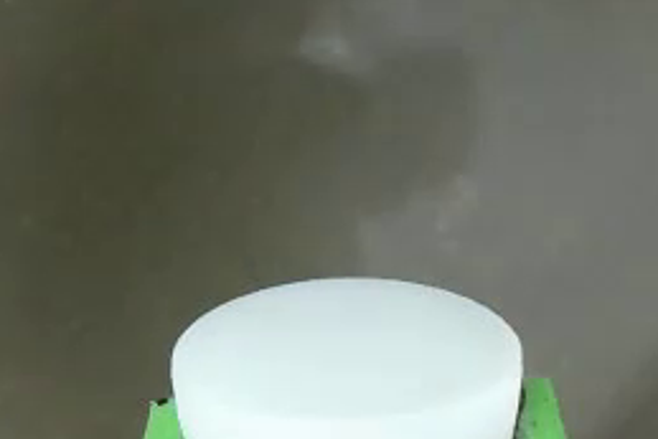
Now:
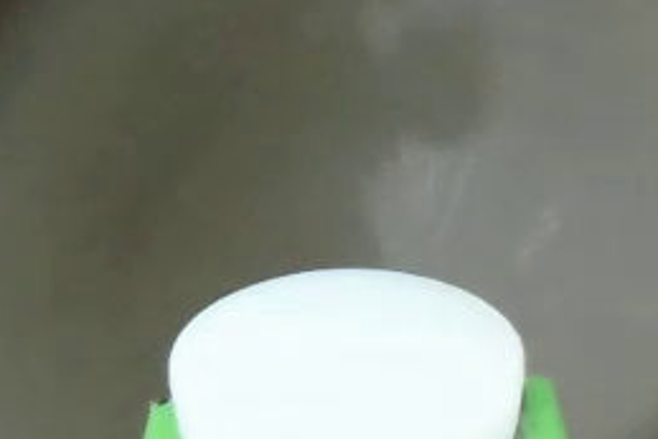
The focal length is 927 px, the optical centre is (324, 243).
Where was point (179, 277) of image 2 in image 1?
[26, 329]
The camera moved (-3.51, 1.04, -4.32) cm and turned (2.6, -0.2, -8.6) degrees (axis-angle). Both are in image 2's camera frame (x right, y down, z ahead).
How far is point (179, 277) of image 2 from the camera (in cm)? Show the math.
Same point in image 1: (26, 329)
Lens distortion: too large to triangulate
Estimated depth ≈ 26.7 cm
